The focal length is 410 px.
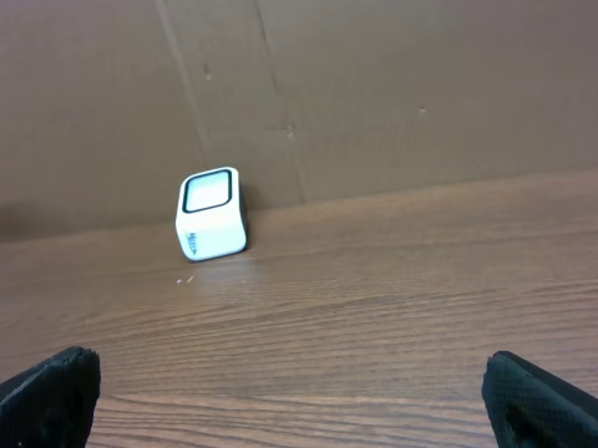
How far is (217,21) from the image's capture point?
553mm

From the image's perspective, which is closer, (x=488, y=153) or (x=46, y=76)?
(x=488, y=153)

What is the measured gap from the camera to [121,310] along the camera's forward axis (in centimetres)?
48.6

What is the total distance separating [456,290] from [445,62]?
1.006 ft

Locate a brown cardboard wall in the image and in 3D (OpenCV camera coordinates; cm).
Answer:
(398,86), at (13.3, -18.6, 54.5)

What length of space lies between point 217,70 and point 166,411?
457 mm

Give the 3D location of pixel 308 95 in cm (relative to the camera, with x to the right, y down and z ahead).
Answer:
(1.3, -18.4, 57.5)

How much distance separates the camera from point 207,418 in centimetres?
31.5

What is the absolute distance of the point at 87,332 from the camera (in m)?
0.458

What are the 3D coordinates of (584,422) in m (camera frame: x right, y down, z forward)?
(0.045, 0.031, 0.064)

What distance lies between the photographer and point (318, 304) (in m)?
0.411

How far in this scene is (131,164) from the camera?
2.283 feet

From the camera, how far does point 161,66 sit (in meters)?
0.600

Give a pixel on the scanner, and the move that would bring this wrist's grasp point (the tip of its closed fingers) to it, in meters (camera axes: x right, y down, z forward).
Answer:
(209, 214), offset (-0.117, -0.047, 0.439)

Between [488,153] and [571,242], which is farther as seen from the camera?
[488,153]

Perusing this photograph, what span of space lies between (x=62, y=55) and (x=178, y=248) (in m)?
0.359

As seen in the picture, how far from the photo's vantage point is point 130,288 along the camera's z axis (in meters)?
0.531

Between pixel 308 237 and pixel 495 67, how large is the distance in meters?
0.321

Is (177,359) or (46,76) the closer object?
(177,359)
